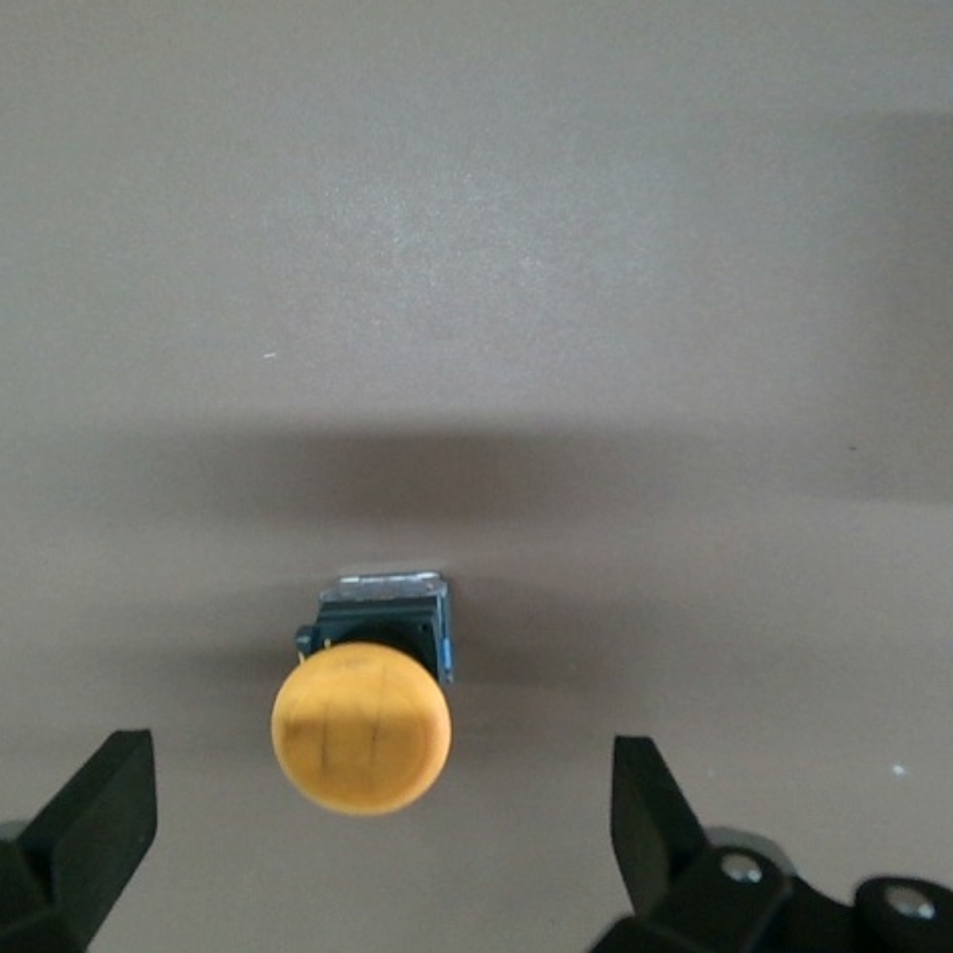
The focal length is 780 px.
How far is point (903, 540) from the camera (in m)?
0.238
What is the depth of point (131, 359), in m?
0.234
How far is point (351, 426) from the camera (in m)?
0.235
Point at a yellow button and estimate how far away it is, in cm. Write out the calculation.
Location: (359, 716)
Opposite edges: (273, 729), (450, 729)
Apparent span = 450 - 273 = 177 px
True span ~ 3.7 cm
Distance from the camera = focal length * true span / apparent span = 780 * 3.7 / 177 = 16.3 cm
